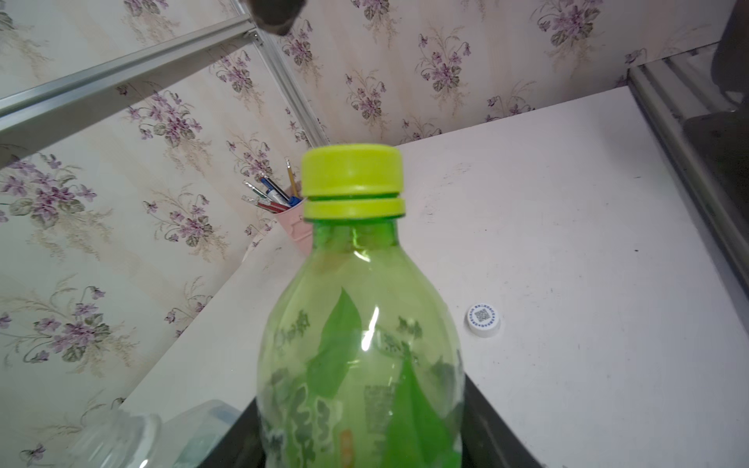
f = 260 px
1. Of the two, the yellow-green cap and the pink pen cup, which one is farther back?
pink pen cup
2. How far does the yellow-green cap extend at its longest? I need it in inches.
1.1
